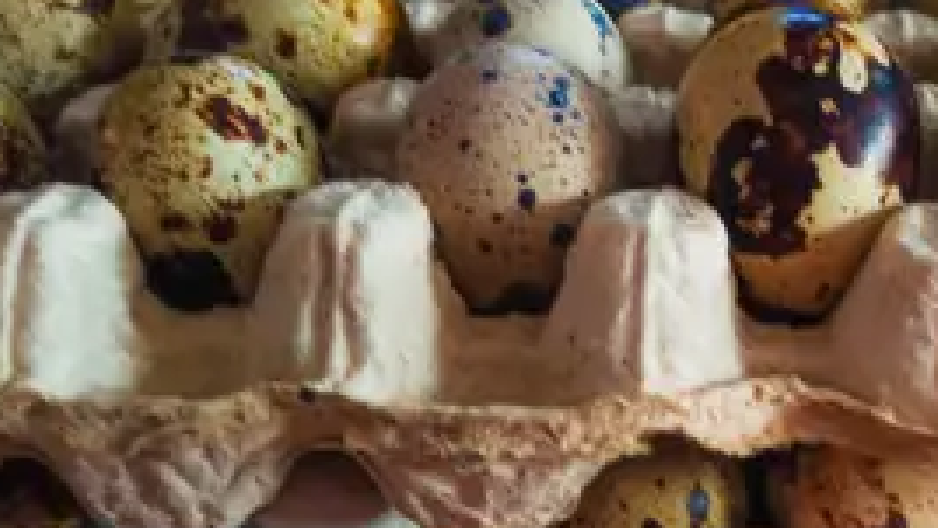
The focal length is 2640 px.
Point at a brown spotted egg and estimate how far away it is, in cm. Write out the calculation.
Location: (796, 148)
Edge pixels: (789, 8), (810, 316)
Span in the image = sqrt((810 - 789)^2 + (316 - 8)^2) = 309 px
Physical span ≈ 3.2 cm
Depth = focal length * physical span / span in the image = 2640 * 3.2 / 309 = 27.3 cm
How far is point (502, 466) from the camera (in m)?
0.268
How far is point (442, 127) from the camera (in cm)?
27.6
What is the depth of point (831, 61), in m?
0.272
